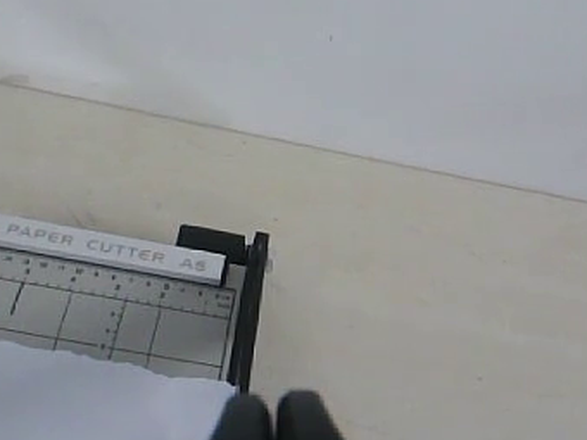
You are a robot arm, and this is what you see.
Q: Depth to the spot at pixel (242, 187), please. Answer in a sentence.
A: Its depth is about 0.584m.
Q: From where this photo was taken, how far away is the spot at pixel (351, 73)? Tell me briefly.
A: Approximately 0.554m.
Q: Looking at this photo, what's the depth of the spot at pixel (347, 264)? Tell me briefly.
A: 0.559m.
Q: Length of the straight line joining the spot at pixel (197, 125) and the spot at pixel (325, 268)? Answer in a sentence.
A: It comes to 0.146m.
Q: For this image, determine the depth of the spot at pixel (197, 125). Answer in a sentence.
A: The camera is 0.613m from the spot at pixel (197, 125).
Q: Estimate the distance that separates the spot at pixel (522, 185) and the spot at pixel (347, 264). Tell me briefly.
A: ~0.150m
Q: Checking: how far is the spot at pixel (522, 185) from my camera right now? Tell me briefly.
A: 0.617m.
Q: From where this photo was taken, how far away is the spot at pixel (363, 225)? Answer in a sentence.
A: It's roughly 0.580m from the lens.
